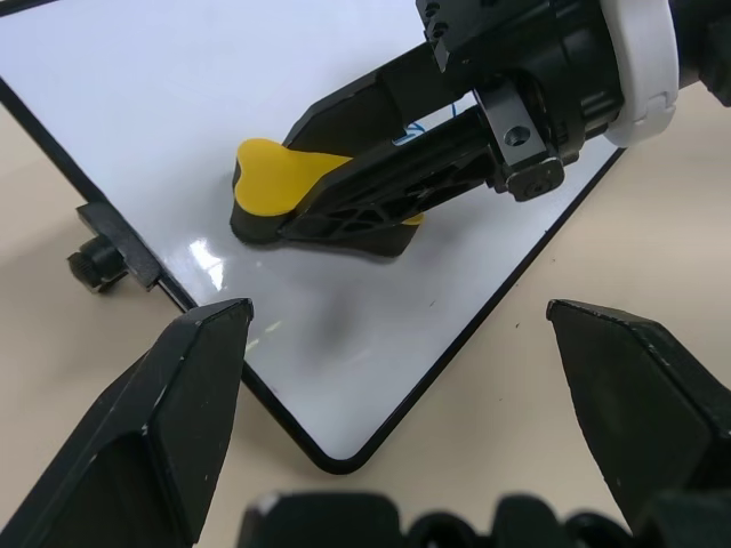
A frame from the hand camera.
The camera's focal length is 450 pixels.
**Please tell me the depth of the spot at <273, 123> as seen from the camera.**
7.1 in

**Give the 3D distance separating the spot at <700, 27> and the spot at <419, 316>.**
4.9 in

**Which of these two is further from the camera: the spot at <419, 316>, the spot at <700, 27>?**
The spot at <419, 316>

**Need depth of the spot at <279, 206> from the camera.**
5.8 in

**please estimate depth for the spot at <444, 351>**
7.4 in

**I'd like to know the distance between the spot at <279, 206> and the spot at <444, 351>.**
3.6 in

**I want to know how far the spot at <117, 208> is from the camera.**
5.9 in

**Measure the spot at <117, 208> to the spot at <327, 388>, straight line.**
3.7 in

